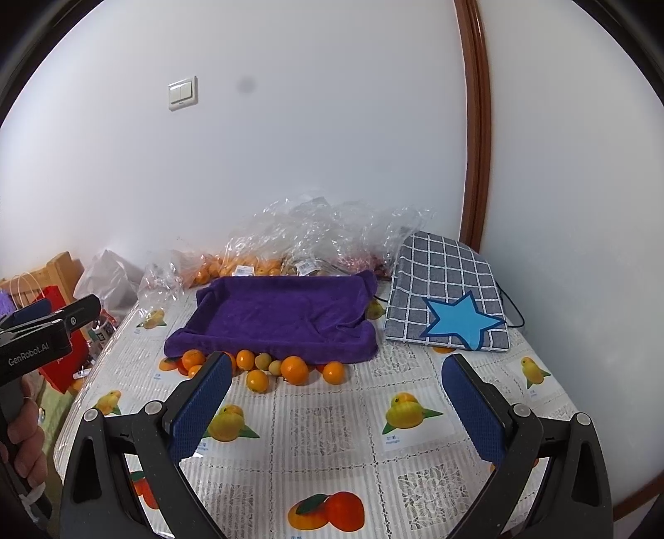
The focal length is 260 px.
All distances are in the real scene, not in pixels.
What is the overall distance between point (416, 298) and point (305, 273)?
0.838 ft

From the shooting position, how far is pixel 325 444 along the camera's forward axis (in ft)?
0.886

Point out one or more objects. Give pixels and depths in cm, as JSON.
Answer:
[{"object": "oranges", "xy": [286, 369], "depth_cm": 34.4}]

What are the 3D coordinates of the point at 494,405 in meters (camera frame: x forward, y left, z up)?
(0.069, -0.055, -0.043)

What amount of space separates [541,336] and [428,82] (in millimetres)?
699

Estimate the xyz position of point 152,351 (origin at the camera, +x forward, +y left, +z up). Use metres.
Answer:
(0.396, 0.362, -0.136)

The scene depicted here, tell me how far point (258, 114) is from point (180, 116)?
0.226m

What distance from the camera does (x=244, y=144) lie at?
0.555 metres

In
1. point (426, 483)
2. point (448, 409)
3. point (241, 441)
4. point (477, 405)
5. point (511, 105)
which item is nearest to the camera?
point (477, 405)

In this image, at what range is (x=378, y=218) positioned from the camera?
529 millimetres

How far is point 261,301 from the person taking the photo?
1.754ft

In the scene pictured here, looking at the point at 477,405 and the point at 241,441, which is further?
the point at 241,441

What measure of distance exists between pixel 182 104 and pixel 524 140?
2.827 ft

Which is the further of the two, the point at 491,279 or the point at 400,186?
the point at 400,186

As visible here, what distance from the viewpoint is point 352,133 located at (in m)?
0.572

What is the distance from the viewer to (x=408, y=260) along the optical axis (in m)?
0.550

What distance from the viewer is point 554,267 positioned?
0.392 m

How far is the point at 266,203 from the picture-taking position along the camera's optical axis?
2.099ft
